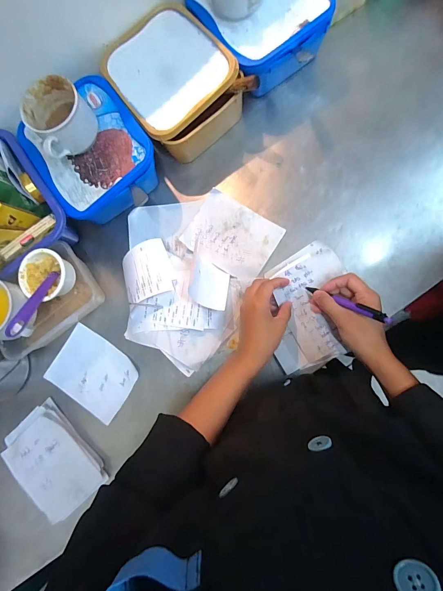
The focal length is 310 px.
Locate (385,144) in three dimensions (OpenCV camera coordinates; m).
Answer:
(0.258, -0.236, 0.490)

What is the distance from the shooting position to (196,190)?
0.55m

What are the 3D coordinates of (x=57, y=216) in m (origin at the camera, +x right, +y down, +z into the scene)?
(-0.240, -0.116, 0.454)

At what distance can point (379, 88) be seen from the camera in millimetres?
505

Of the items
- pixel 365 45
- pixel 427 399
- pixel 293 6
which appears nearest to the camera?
pixel 427 399

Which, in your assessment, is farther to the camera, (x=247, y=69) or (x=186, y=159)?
(x=186, y=159)

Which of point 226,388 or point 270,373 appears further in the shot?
point 270,373

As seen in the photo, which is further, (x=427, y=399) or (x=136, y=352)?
(x=136, y=352)

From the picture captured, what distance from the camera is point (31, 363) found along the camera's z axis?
1.723 ft

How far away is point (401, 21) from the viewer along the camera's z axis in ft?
1.69

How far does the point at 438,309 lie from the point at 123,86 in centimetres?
71.6

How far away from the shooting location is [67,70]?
1.598 ft

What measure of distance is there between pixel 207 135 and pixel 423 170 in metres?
0.34

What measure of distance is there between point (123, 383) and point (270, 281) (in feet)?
0.93

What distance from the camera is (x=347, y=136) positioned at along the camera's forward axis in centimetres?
49.9

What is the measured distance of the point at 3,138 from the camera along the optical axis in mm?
482

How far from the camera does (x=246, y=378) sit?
1.259ft

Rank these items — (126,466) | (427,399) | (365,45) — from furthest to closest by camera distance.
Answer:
(365,45) → (427,399) → (126,466)

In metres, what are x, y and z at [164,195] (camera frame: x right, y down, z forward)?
(-0.096, -0.170, 0.531)

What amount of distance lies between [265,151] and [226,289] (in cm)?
23.7

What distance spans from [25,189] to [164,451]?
0.42 m

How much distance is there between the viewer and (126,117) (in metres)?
0.47

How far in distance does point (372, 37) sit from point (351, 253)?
372 millimetres
